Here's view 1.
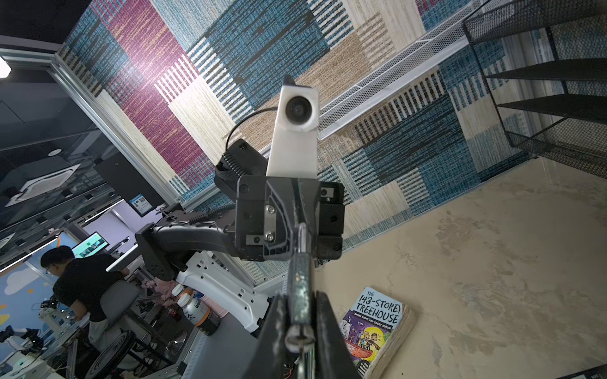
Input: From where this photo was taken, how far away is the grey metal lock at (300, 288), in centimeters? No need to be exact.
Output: 9 centimetres.
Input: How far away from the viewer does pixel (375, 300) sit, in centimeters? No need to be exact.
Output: 48 centimetres.
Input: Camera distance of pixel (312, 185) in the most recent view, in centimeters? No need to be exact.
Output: 18 centimetres.
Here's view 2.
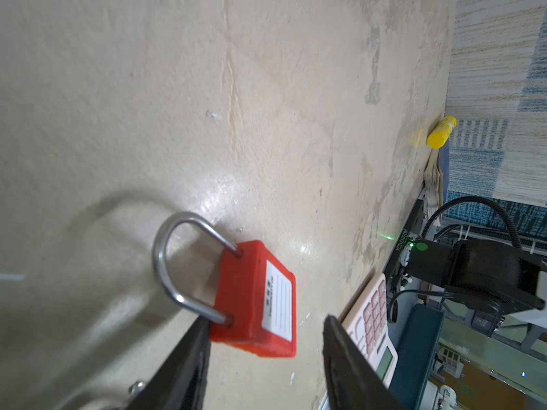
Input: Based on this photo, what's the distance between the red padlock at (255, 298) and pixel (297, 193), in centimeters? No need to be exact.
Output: 7 centimetres.
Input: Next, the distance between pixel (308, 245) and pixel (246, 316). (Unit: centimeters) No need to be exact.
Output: 9 centimetres.
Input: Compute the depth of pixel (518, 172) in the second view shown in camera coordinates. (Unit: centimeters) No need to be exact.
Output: 50 centimetres.
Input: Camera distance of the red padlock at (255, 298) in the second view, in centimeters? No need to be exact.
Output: 9 centimetres.
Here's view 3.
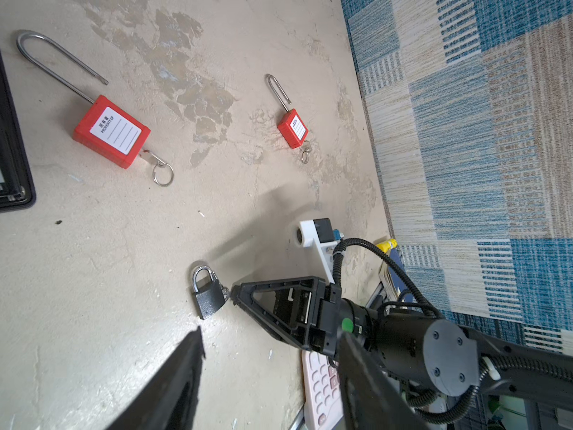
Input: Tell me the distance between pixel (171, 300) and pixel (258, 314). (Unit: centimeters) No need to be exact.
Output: 9 centimetres.
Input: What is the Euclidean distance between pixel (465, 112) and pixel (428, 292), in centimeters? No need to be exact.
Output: 48 centimetres.
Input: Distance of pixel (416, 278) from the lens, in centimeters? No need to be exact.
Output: 78 centimetres.
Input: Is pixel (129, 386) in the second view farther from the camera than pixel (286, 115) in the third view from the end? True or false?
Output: False.
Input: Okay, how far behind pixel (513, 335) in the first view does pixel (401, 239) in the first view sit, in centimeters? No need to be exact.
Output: 28 centimetres.
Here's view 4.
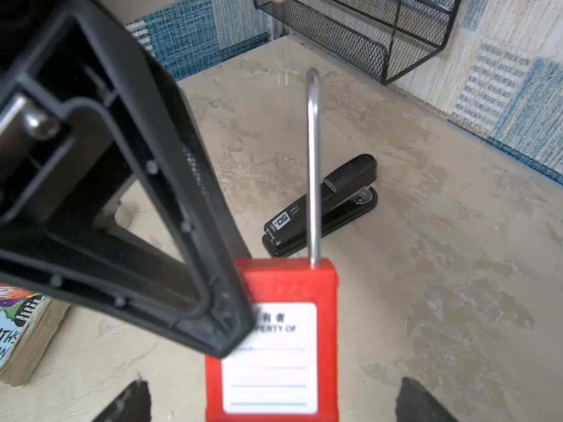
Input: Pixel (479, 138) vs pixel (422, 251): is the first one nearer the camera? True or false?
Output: False.
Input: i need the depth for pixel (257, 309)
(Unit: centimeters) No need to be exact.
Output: 8 centimetres.
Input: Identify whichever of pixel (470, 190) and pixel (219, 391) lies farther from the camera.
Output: Pixel (470, 190).
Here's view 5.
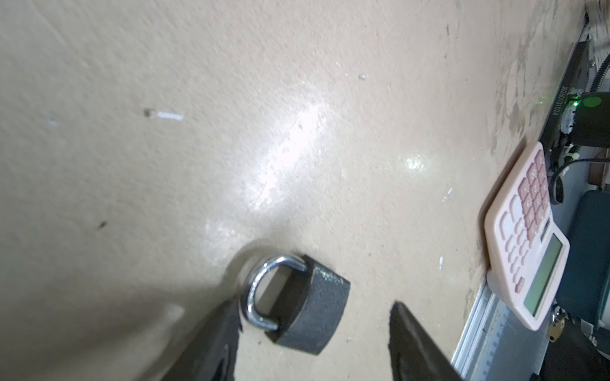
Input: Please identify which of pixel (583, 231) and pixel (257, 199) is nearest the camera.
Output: Pixel (257, 199).
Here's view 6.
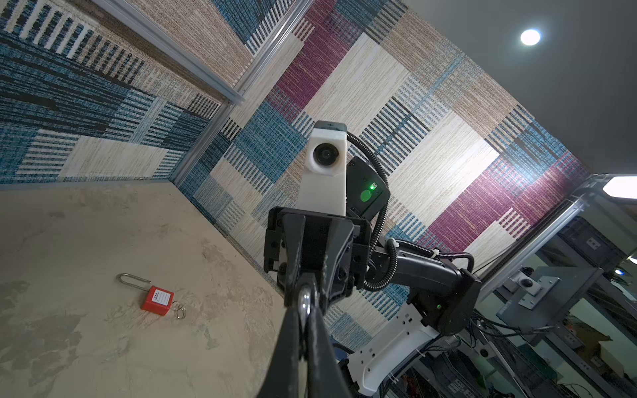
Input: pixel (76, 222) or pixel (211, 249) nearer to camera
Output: Pixel (76, 222).
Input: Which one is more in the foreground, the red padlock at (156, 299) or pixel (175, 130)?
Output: The red padlock at (156, 299).
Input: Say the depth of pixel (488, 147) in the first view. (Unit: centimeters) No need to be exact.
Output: 61 centimetres.
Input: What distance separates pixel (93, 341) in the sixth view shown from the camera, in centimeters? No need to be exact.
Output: 34 centimetres.
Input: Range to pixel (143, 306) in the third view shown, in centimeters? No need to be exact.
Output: 22 centimetres.
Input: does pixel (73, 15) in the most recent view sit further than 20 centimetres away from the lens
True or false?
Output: True.
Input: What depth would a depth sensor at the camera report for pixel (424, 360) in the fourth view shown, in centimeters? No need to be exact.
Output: 28 centimetres.
